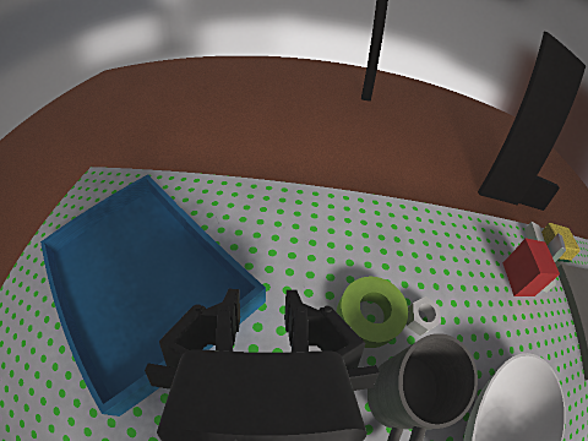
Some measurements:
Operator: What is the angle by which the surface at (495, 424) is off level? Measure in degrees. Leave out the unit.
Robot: 0
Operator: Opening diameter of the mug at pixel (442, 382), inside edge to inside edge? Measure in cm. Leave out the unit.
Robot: 6.5
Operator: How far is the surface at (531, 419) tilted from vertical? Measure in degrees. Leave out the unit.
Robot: 49
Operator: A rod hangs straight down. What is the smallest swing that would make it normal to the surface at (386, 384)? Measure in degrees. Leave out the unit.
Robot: 89
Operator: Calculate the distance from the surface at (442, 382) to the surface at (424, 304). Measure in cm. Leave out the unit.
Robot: 8.2
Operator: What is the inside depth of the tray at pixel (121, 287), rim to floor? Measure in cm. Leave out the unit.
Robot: 2.3
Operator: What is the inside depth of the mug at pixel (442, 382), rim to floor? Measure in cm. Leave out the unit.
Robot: 5.4
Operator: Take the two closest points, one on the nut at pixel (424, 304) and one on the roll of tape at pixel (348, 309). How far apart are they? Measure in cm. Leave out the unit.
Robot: 0.7
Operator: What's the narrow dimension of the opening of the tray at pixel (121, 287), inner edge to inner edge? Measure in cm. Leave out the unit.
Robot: 16.6
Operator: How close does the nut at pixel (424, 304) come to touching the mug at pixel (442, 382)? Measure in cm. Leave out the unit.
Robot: 2.4
